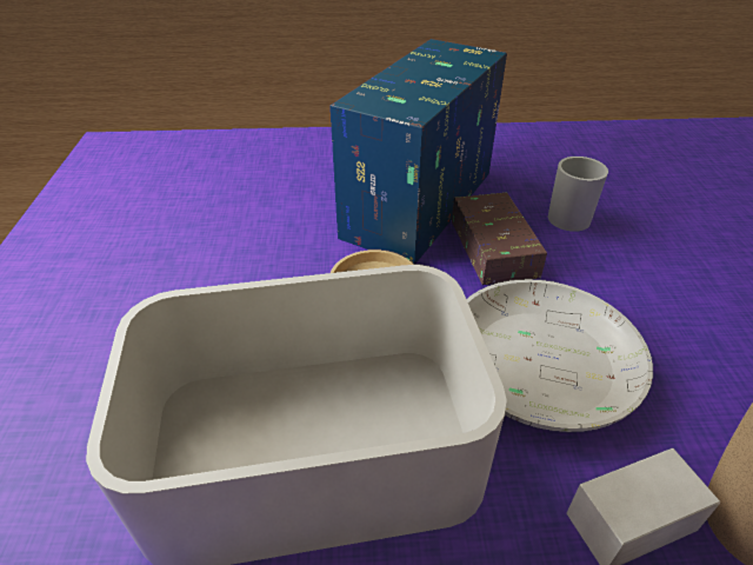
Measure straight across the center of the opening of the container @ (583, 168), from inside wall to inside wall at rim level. 5.0 cm.
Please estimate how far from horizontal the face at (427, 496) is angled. 90 deg.
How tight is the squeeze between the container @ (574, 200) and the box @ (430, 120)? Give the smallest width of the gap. 9.9 cm.
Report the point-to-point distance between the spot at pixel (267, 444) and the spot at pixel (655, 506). 28.4 cm.
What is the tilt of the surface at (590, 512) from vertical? 0 deg.
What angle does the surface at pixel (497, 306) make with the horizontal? 33 deg.
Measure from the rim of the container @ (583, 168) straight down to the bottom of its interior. 6.8 cm.
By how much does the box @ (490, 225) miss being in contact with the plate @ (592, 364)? 2.4 cm.
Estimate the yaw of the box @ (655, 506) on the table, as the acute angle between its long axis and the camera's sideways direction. 21 deg.
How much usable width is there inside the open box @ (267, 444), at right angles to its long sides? 15.6 cm.
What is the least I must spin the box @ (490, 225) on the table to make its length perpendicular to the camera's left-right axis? 10 deg.
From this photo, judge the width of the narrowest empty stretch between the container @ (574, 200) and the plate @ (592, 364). 13.3 cm.
